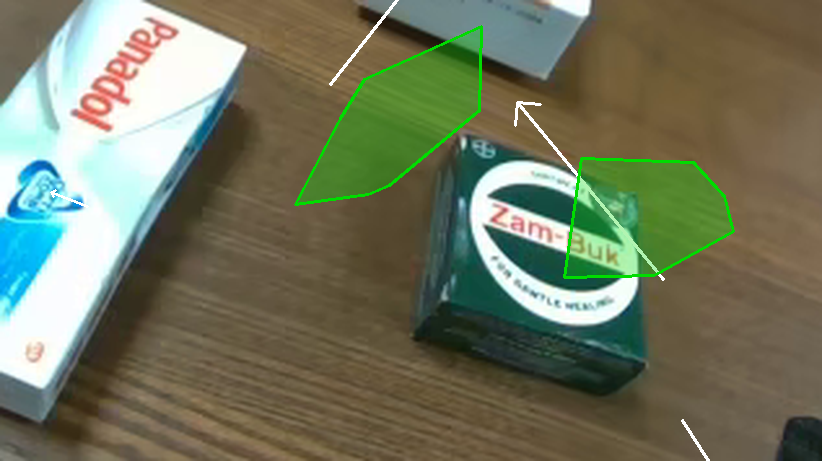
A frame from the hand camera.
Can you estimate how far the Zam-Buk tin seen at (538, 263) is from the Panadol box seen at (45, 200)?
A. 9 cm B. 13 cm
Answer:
B. 13 cm
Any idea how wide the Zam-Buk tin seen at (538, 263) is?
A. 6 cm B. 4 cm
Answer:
A. 6 cm
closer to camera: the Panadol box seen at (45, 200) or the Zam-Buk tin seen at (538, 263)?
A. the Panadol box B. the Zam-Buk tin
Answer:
A. the Panadol box
